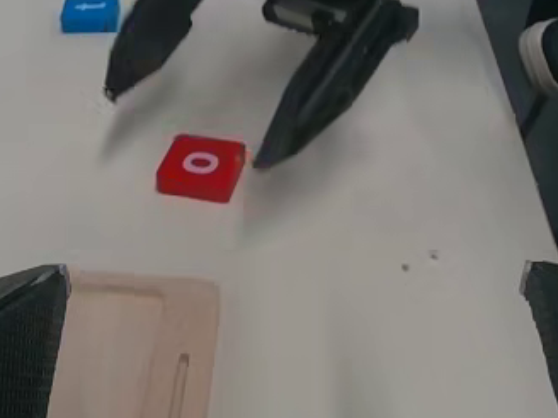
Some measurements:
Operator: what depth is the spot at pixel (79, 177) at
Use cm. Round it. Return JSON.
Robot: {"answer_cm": 27}
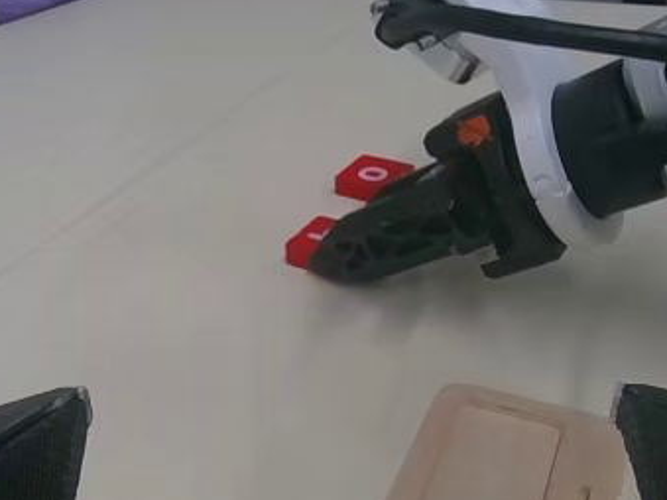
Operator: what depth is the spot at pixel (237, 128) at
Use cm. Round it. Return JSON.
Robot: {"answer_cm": 47}
